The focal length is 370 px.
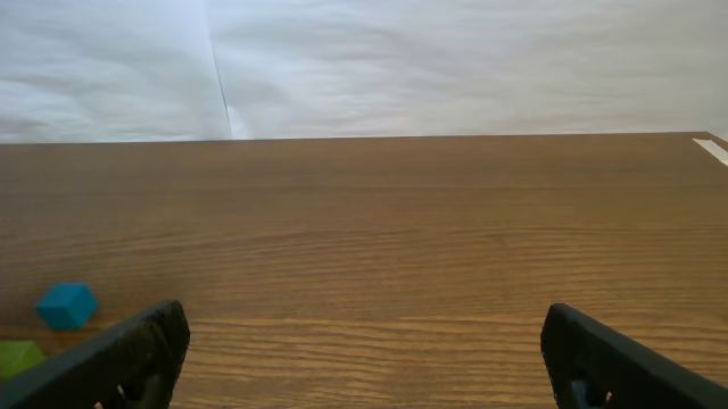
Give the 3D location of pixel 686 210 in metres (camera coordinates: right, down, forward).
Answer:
(0.371, 0.003, 0.423)

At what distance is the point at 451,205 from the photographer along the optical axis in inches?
17.61

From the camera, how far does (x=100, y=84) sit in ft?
1.932

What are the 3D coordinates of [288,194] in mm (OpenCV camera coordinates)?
(-95, -18, 480)

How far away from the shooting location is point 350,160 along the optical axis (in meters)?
0.557

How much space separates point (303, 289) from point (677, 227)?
1.314 feet

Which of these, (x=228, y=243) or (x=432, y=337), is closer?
(x=432, y=337)

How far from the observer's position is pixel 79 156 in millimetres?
600

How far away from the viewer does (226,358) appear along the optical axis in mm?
279

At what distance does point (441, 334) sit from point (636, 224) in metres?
0.274

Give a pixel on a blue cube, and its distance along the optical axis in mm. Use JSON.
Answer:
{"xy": [66, 306], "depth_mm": 299}

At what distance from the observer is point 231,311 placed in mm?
318

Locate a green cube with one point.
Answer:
[17,358]

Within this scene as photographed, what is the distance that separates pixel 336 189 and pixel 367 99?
0.617 feet

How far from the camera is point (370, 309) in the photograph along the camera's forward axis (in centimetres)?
31.6

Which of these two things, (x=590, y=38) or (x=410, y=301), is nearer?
(x=410, y=301)

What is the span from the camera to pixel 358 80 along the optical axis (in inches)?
22.70

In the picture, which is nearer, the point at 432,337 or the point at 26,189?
the point at 432,337

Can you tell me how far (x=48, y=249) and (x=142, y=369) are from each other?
43.3cm
